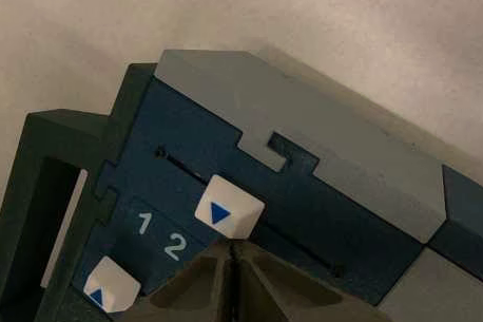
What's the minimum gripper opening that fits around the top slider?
approx. 2.0 cm
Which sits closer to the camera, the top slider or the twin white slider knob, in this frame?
the top slider
